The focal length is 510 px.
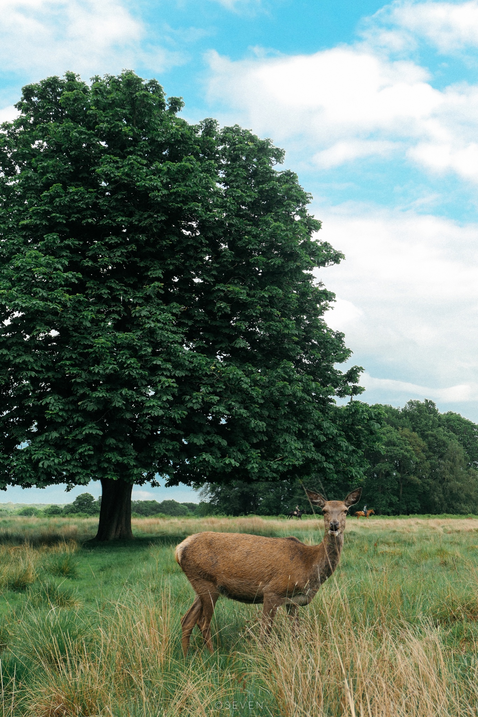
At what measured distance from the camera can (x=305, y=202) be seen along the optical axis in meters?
20.0

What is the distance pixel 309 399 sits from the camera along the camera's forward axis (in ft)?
55.3

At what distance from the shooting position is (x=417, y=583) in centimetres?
794

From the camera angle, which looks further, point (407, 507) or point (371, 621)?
point (407, 507)

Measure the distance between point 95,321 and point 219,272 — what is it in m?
4.64

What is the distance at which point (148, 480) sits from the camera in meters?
16.7

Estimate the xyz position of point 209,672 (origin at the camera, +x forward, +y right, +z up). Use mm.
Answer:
(4566, -260, -2809)

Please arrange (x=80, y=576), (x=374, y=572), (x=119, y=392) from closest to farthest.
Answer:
(x=374, y=572) → (x=80, y=576) → (x=119, y=392)

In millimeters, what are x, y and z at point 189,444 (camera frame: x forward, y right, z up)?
(16203, -1577, -2715)

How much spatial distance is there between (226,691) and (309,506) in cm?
5903

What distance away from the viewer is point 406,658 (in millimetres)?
4066

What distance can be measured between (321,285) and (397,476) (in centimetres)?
4650

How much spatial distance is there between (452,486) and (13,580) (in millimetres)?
58157

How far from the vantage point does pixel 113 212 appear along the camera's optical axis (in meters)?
15.8

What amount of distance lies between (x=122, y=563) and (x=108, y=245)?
32.0 feet

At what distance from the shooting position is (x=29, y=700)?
4.52 m

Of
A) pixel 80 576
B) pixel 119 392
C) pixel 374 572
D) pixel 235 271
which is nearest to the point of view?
pixel 374 572

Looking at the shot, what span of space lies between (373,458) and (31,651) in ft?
198

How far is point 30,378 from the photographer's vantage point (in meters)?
15.0

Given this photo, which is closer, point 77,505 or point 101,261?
point 101,261

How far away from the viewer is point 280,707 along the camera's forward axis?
3824mm

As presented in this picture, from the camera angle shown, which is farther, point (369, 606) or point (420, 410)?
point (420, 410)

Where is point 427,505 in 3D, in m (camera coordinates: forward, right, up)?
(61.91, 22.83, -17.80)
